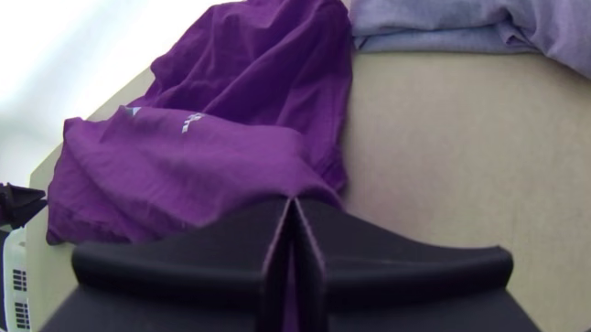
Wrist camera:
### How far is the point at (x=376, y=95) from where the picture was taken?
That's 24.1 centimeters.

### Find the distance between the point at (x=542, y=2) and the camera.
It's about 15.1 centimeters away.

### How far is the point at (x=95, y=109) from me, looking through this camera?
It's about 52.5 centimeters away.

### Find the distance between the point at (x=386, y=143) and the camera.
Its depth is about 22.9 centimeters.

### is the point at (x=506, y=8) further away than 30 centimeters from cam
nope

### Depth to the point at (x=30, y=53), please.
Estimated at 36.5 centimeters.

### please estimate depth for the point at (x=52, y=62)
It's roughly 40.0 centimeters from the lens.

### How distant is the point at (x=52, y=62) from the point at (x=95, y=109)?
~14.1 centimeters

